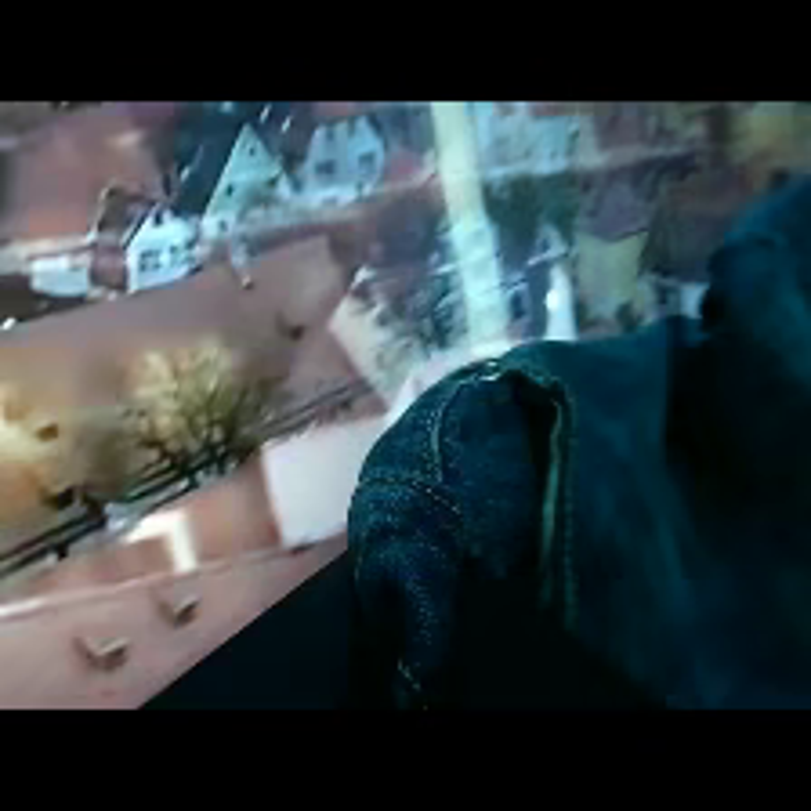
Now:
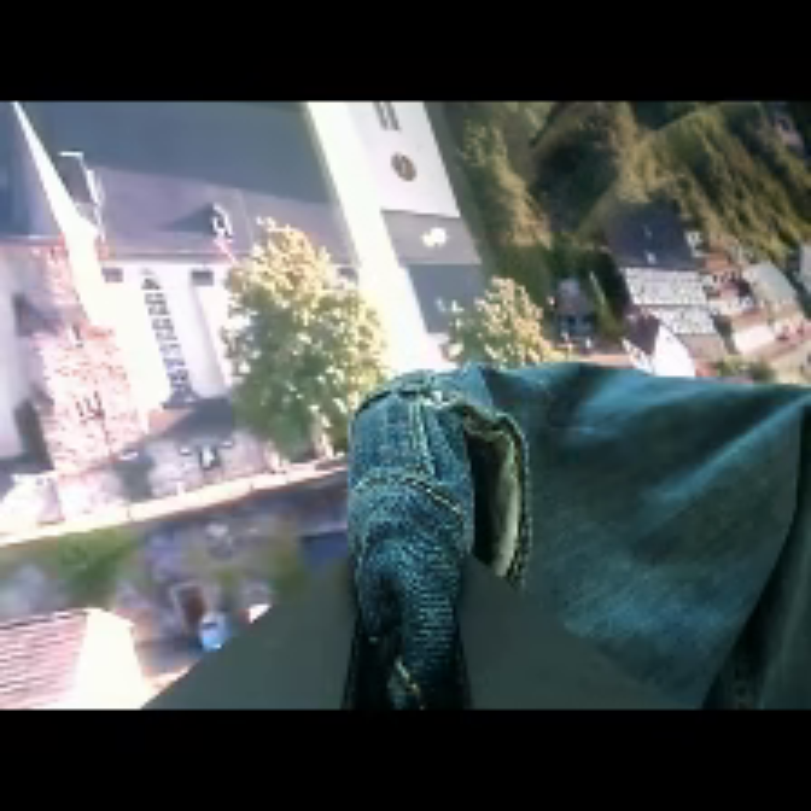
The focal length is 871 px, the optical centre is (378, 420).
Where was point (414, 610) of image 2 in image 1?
moved
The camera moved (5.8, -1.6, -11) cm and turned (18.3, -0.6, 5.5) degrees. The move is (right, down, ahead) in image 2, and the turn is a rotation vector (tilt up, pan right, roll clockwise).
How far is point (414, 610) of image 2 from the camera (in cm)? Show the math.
Same point in image 1: it moved, so can't triangulate
Depth by eye ≈ 10.9 cm
